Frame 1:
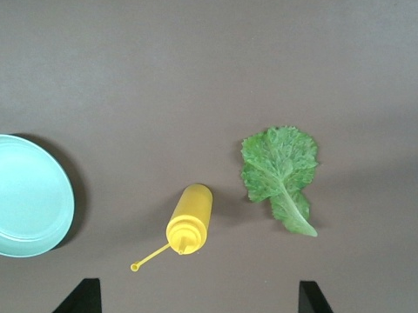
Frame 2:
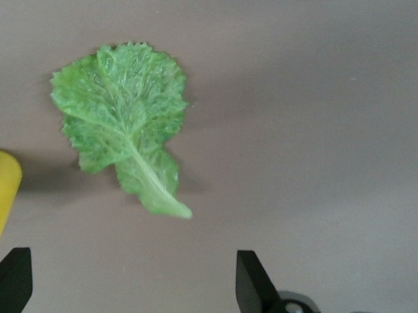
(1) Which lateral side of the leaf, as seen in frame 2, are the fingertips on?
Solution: Right.
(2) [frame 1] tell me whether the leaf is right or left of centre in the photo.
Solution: Right.
